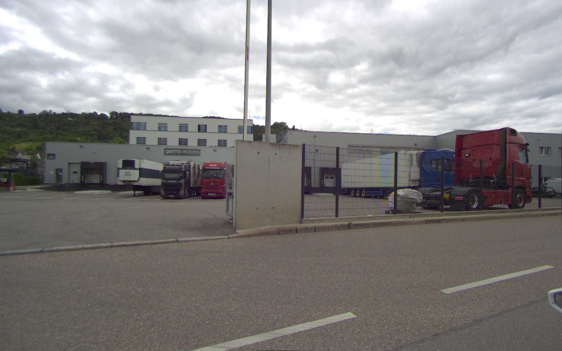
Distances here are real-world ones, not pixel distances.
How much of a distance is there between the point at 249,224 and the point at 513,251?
5.89 meters

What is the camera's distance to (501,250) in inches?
241

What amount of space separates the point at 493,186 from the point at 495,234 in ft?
27.8

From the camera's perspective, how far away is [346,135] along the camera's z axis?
1934 inches

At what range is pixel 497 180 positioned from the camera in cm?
1346

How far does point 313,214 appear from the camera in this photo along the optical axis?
32.5 ft

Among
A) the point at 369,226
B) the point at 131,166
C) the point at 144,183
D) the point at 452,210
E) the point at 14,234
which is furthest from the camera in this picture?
the point at 144,183

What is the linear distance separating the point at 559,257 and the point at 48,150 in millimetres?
56583

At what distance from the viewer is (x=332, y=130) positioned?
48.8m

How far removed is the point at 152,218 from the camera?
27.8 ft

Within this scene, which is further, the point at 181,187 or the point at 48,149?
the point at 48,149

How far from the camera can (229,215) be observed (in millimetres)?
7982

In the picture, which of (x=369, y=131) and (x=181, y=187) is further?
(x=369, y=131)

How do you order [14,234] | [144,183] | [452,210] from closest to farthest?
[14,234] < [452,210] < [144,183]

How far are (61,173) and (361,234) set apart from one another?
51.5m

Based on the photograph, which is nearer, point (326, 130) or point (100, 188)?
point (100, 188)

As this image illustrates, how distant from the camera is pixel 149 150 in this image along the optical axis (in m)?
45.6

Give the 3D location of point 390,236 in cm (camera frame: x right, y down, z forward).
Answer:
(264, 140, 711)

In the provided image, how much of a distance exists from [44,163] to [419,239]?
54.3 meters

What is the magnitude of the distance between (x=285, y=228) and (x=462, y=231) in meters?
5.13

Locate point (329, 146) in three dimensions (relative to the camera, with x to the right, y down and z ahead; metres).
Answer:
(7.88, -4.98, 48.75)

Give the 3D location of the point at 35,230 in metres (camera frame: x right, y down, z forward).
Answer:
(-5.52, 1.12, 6.43)

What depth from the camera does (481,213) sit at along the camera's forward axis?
37.4 ft
